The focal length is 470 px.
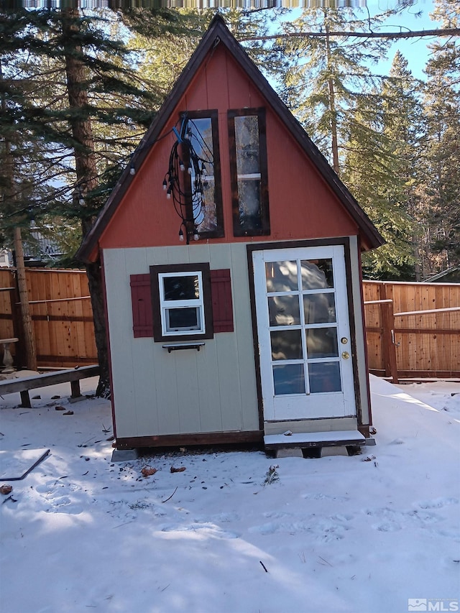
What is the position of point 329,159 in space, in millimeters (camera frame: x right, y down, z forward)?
(2585, -3808, 12125)

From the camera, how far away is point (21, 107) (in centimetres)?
656

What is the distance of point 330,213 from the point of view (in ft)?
17.0

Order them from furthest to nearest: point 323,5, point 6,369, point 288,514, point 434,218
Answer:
point 434,218 → point 6,369 → point 323,5 → point 288,514

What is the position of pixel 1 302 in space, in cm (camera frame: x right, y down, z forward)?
(-535, -8, 1095)

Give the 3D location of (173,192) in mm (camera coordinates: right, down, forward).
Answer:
(-629, -1266, 5203)

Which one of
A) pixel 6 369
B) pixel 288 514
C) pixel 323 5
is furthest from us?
pixel 6 369

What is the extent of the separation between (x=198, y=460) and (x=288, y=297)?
2084mm

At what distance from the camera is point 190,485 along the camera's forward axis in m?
4.50

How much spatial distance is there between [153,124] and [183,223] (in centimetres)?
110

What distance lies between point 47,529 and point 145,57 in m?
10.3

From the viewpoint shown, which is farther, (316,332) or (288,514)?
(316,332)

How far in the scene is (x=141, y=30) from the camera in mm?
7203

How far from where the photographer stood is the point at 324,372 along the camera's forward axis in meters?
5.29

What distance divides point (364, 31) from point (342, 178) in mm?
4670

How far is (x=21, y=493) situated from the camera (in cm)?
439

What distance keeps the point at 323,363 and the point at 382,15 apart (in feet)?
16.6

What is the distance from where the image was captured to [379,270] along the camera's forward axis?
50.6ft

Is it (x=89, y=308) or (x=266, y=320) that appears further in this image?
(x=89, y=308)

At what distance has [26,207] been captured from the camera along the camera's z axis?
6883 mm

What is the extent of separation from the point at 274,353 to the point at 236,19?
8.75m

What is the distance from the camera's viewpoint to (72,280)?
36.2 feet

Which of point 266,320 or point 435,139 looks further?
point 435,139
